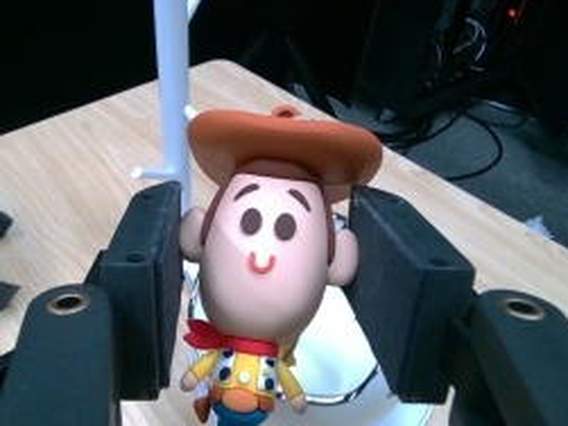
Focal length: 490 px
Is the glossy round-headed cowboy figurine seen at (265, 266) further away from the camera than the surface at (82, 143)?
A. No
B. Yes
A. No
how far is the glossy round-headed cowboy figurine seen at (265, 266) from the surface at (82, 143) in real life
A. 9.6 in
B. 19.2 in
B. 19.2 in
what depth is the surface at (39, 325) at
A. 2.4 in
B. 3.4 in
A. 2.4 in
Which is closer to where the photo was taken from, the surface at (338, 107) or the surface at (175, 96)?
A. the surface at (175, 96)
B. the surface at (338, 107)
A. the surface at (175, 96)
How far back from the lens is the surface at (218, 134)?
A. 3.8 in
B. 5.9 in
A. 3.8 in
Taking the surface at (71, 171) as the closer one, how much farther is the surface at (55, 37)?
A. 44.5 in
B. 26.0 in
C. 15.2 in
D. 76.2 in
C. 15.2 in
